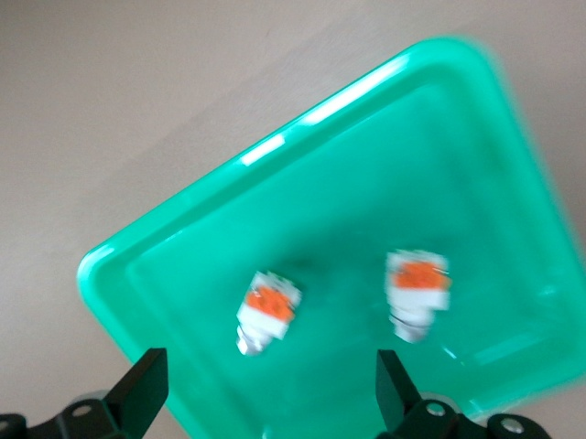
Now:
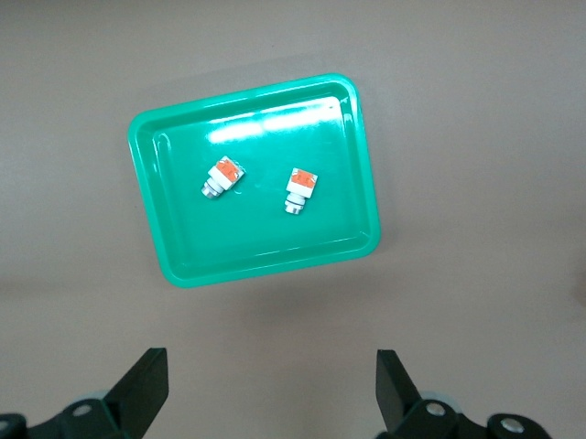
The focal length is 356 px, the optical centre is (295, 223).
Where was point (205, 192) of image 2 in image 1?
[242, 348]
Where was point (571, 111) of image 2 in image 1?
out of view
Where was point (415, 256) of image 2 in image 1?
out of view
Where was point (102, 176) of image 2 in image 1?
[77, 350]
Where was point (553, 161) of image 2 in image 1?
out of view
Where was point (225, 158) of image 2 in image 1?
[259, 281]
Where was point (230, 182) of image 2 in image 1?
[281, 323]
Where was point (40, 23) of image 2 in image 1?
out of view
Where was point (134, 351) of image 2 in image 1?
out of view
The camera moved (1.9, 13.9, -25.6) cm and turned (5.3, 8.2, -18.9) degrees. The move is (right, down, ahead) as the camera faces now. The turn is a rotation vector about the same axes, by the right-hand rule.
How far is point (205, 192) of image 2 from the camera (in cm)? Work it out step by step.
Match in image 1: (242, 348)
Lens distortion: small
Without the rotation = (242, 348) rotated by (-5.3, -8.2, 18.9) degrees = (139, 357)
Shift in y = 357 − 192 = 165 px
Pixels from centre = 357 − 223 = 134 px
Depth = (focal length × move down − pixels from centre × move ahead) ÷ shift = (356 × 13.9 − 134 × (-25.6)) ÷ 165 = (4948.4 − (-3430.4)) ÷ 165 = 8378.8 ÷ 165 = 50.8 cm
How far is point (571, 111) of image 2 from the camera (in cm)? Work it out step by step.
Match in image 1: out of view, so can't triangulate
Depth by eye ≈ 51.3 cm
